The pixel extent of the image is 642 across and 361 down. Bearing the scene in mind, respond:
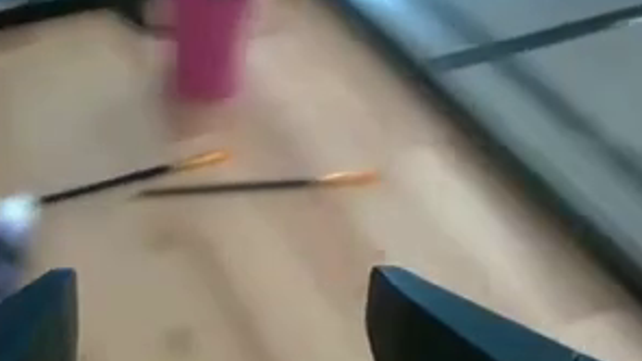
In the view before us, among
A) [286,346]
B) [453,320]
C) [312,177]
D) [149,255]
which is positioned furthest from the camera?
[312,177]

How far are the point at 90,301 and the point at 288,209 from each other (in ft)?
0.508

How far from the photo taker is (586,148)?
193.9 cm

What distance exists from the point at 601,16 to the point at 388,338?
2.494 meters

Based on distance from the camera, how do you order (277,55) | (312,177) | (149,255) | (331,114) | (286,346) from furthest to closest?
(277,55), (331,114), (312,177), (149,255), (286,346)

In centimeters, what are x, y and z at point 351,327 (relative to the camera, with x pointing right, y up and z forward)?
(1.7, -9.0, 44.9)

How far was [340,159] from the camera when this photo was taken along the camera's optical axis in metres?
0.552

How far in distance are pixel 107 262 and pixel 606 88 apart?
192.8cm

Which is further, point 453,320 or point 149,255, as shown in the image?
point 149,255

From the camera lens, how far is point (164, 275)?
1.486 feet

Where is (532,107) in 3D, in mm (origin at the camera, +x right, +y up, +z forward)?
(542, 193, 2028)

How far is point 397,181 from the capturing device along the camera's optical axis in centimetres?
54.5

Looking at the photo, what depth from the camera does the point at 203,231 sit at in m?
0.483

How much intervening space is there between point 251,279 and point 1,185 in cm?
19.6

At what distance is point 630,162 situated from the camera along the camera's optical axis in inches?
75.83

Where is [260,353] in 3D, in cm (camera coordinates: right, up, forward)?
(-3.7, -10.3, 42.5)

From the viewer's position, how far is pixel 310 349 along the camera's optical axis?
0.433 meters

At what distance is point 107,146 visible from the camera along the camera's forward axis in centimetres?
52.8

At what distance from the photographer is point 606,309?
0.488 meters

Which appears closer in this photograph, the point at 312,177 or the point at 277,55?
the point at 312,177

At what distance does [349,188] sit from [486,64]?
1.708m

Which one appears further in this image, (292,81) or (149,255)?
(292,81)

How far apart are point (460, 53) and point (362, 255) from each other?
1765 mm
